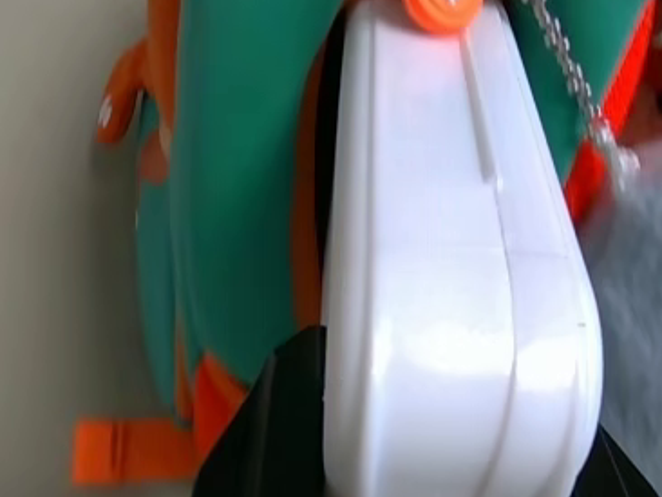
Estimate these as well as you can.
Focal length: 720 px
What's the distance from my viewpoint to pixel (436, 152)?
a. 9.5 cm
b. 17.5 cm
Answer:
a
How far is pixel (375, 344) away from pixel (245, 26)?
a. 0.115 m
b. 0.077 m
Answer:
b
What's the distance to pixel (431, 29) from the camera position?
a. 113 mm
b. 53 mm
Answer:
a
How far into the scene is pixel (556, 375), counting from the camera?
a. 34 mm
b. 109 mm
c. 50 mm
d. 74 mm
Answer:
d
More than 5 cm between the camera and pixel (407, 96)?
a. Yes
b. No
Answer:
a
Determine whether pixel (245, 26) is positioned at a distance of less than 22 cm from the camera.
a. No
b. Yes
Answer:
b
